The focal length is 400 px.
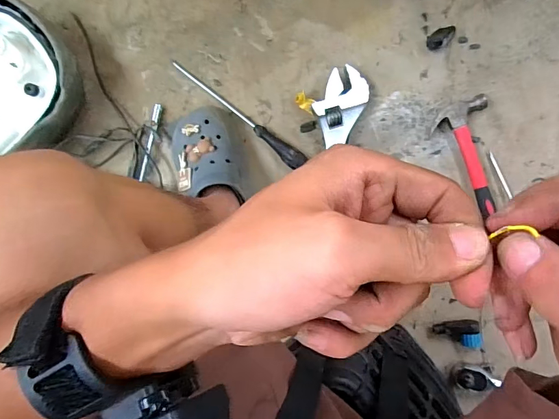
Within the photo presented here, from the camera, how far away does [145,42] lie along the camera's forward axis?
0.713 m

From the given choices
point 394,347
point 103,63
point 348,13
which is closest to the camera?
point 394,347

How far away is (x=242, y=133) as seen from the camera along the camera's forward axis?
673 mm

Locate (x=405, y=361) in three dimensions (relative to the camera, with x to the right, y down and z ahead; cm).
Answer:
(16.7, 20.1, 51.0)

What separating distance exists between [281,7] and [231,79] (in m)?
0.148

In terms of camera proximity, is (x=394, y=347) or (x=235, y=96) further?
(x=235, y=96)

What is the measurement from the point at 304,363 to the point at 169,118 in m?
0.475

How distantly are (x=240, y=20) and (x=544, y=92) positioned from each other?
0.510 m

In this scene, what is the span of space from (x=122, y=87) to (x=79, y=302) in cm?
62.3

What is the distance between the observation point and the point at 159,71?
0.705 metres

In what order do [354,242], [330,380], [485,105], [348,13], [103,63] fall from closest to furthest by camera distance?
[354,242], [330,380], [485,105], [348,13], [103,63]

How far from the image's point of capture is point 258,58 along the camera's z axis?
0.675 m

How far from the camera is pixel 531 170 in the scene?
594mm

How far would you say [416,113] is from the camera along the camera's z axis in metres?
0.626

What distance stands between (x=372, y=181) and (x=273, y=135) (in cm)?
53.3

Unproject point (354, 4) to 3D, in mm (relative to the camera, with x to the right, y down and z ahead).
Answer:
(125, -340, 650)

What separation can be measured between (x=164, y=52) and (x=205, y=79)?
3.59 inches

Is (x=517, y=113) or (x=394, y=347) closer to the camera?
(x=394, y=347)

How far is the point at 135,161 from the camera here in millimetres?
699

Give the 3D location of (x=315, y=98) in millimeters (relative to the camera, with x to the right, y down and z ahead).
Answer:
(61, -185, 660)

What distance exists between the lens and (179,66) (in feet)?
2.293

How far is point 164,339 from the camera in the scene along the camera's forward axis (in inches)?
6.46

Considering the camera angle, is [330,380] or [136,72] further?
[136,72]
